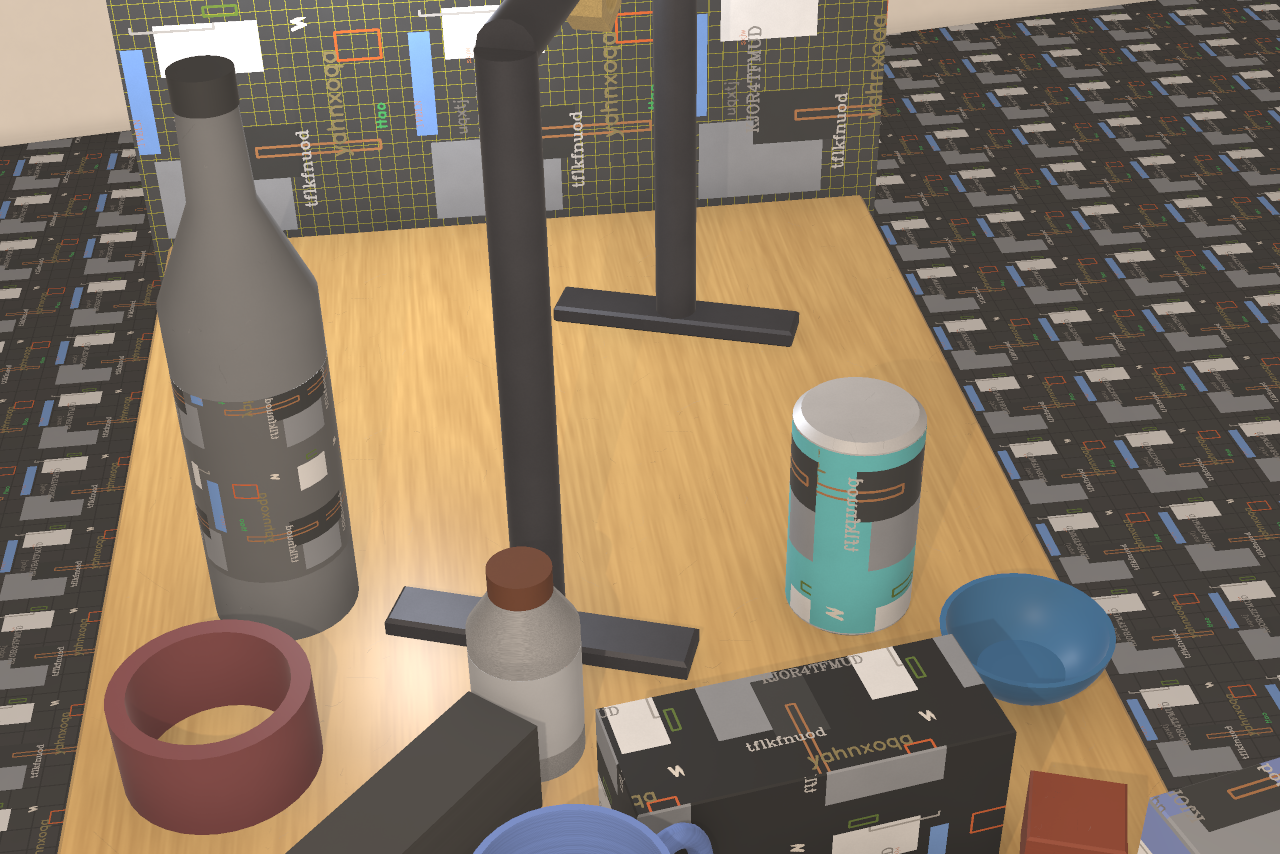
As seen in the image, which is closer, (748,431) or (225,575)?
(225,575)

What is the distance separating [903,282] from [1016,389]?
5.277 feet

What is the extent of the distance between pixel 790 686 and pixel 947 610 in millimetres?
158

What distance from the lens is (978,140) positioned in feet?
11.494

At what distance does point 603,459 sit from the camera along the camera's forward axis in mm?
1041

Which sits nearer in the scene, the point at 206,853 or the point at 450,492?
the point at 206,853

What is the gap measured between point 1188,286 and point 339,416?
7.389ft

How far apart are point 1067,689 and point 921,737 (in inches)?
5.62

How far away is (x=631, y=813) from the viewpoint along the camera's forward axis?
69.9 centimetres

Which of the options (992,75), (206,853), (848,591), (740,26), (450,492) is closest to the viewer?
(206,853)

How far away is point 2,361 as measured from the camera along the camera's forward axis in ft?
9.433

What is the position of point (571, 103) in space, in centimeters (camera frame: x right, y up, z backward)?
(-4.9, 22.9, -124.4)

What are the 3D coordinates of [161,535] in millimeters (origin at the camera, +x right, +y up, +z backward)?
(-269, -61, -987)

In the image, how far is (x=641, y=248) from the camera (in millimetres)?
1253

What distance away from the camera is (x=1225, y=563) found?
2401mm

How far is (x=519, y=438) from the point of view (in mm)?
822

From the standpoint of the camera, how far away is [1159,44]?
3891mm
